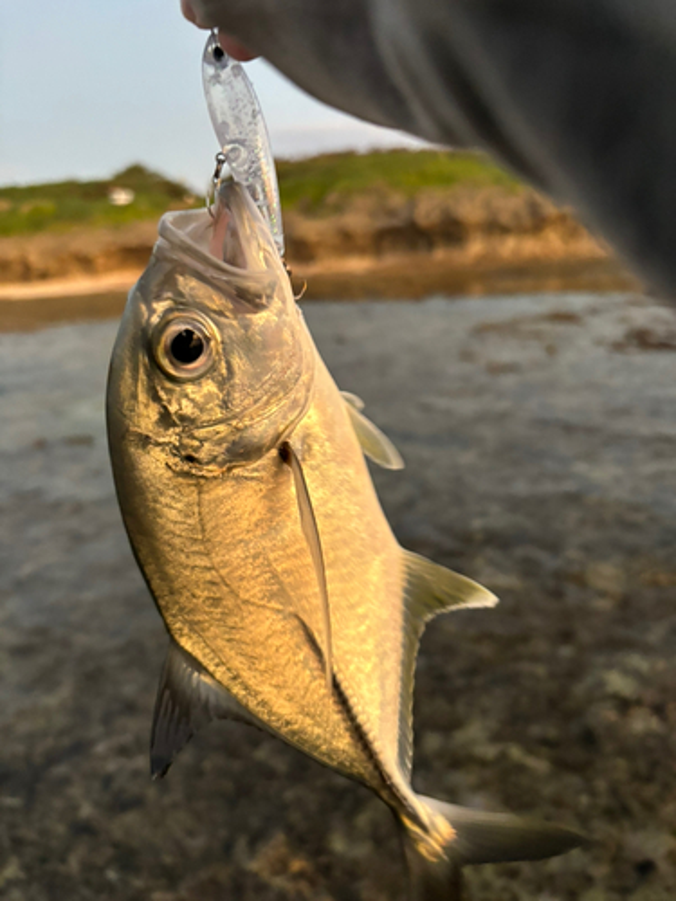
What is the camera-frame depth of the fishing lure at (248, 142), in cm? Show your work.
Edges: (209, 36), (282, 257)
True size parallel to the image plane ~ 7.6 cm
Size in pixels = sqrt((282 - 209)**2 + (257 - 36)**2) = 233 px
Focal length ~ 680 px
Distance = focal length * true size / size in pixels = 680 * 7.6 / 233 = 22.2 cm
